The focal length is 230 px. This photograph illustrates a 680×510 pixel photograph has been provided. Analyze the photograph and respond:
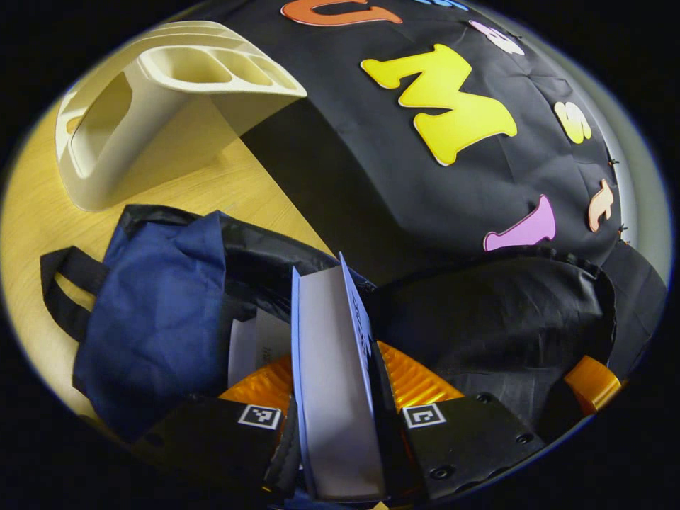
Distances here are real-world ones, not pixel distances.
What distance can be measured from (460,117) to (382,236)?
387mm

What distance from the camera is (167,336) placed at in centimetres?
10.6

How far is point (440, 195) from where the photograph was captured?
1.435 ft

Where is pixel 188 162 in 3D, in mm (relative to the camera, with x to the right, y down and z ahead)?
(-171, -118, 189)

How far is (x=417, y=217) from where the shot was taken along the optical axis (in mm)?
461

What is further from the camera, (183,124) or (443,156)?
(443,156)

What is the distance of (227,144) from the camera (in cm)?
22.8

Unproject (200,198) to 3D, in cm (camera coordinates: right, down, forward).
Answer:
(-17.4, -8.0, 23.2)

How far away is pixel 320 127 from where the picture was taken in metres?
0.387

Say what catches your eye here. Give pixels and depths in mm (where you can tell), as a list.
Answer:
- cream bookshelf (162, 99)
- navy schoolbag (155, 312)
- black strap (63, 283)
- thin book (329, 354): 102 mm
- wooden table (35, 212)
- white book (254, 340)

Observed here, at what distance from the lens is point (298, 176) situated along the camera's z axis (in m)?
0.454

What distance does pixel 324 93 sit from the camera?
13.83 inches

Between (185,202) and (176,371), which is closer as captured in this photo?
(176,371)

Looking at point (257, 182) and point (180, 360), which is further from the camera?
point (257, 182)

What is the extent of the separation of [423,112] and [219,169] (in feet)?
1.424

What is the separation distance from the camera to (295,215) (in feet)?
1.588

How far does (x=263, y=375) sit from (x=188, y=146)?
0.228 meters

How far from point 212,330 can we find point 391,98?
545mm
